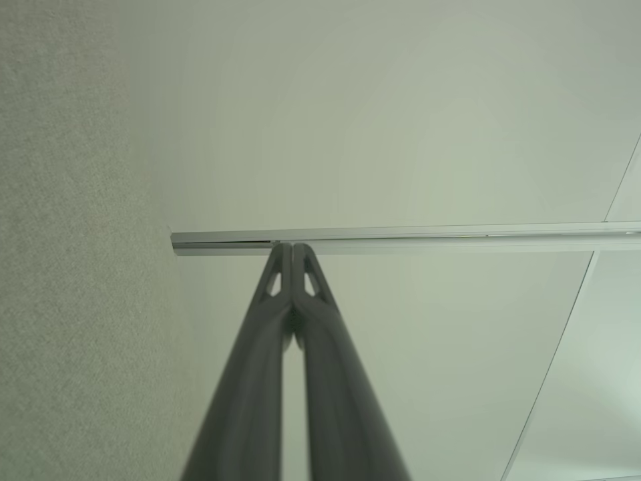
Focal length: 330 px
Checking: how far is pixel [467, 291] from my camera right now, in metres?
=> 0.789m
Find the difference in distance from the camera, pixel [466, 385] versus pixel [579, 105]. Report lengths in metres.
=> 0.229m
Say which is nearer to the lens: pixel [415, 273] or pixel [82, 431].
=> pixel [82, 431]
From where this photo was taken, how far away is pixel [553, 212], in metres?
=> 0.739m
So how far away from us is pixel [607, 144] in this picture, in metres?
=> 0.673m
